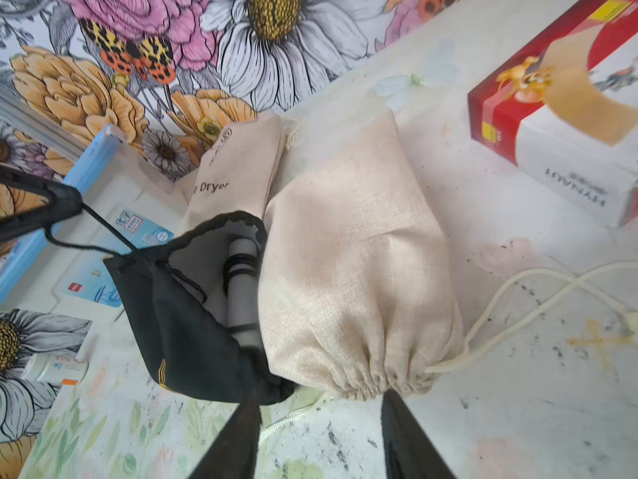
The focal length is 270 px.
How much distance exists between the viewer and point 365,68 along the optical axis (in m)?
0.434

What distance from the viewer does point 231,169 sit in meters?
0.394

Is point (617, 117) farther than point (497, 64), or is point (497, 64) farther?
point (497, 64)

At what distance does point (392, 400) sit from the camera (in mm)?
84

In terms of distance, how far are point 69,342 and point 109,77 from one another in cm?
53.6

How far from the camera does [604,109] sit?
0.538 feet

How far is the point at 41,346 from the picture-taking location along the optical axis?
0.553 meters

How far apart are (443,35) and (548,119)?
24.9 cm

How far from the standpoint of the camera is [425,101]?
319mm

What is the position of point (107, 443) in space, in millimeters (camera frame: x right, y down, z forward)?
(-297, 266, 362)

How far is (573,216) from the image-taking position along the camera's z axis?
0.183 metres

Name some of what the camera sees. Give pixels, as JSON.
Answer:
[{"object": "blue-lidded storage box", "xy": [125, 232]}]

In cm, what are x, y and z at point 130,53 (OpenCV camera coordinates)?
(-35.1, -32.1, 51.1)

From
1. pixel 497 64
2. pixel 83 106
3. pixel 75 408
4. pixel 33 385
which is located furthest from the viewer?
pixel 83 106

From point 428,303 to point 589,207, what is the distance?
0.422 feet

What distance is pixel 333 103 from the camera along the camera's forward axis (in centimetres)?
43.9

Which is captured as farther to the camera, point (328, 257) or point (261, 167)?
point (261, 167)

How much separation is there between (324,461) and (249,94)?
1.888 feet
